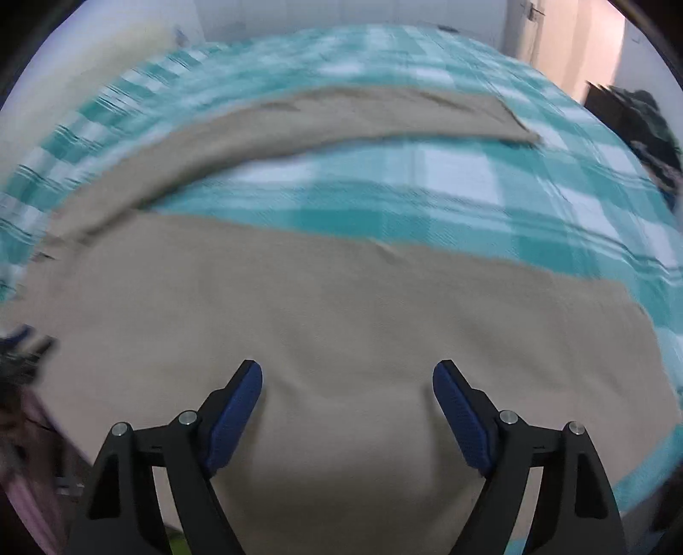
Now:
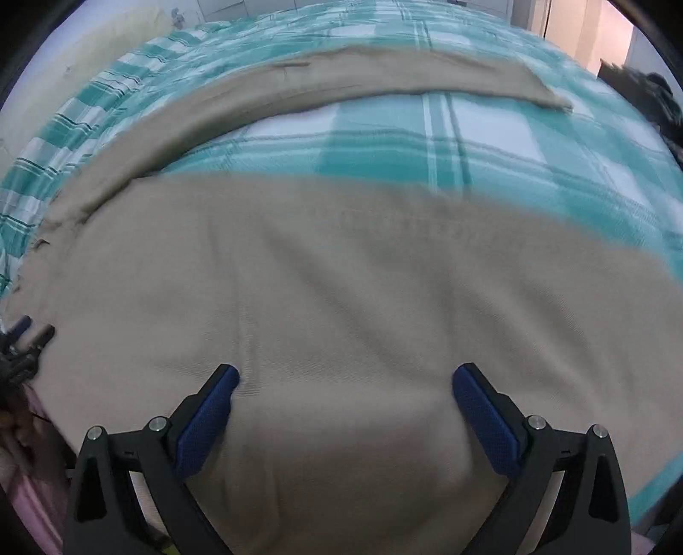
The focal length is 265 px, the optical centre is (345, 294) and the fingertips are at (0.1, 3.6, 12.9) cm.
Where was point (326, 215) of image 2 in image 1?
[304, 262]
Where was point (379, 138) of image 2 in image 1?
[354, 190]
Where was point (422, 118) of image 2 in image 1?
[396, 166]
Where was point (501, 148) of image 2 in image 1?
[466, 196]
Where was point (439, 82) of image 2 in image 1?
[414, 126]
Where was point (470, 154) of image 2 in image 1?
[435, 203]
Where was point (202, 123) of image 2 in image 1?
[197, 161]
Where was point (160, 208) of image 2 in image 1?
[161, 242]
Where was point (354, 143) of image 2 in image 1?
[331, 196]
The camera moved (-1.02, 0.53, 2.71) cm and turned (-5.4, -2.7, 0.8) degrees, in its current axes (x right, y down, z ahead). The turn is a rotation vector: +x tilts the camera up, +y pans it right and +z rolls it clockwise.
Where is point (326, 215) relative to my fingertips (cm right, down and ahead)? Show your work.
Same point in image 1: (304, 262)
Lens distortion: too large to triangulate
Depth ≈ 13.0 cm
Right of the camera = (x − centre x) × depth / focal length = (326 − 345) × 13.0 / 265 = -0.9 cm
Down from the camera = (y − centre y) × depth / focal length = (215 − 294) × 13.0 / 265 = -3.9 cm
From the fingertips = (right, down, depth) − fingertips = (-0.9, -3.9, 13.0) − (0.1, 3.6, 12.9) = (-1.0, -7.5, 0.1) cm
Between the fingers? no
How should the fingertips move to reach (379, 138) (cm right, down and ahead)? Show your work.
Same point in image 1: (354, 190)
Lens distortion: too large to triangulate
Depth ≈ 15.3 cm
Right of the camera ≈ 2.2 cm
Down from the camera ≈ -10.3 cm
From the fingertips = (right, down, depth) − fingertips = (2.2, -10.3, 15.3) − (0.1, 3.6, 12.9) = (2.1, -13.9, 2.4) cm
Between the fingers? no
